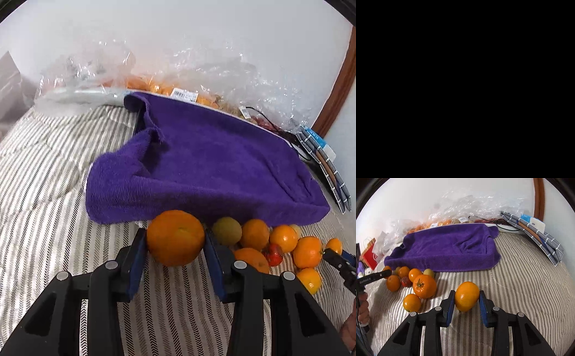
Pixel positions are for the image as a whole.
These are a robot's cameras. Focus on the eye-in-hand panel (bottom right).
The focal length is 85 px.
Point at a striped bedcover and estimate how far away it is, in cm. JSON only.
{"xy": [527, 280], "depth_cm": 14.2}
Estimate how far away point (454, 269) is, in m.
0.17
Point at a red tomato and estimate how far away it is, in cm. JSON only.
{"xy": [406, 281], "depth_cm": 14.6}
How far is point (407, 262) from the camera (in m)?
0.17
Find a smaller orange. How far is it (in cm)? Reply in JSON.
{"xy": [467, 295], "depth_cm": 9.9}
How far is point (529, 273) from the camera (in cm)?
15.5
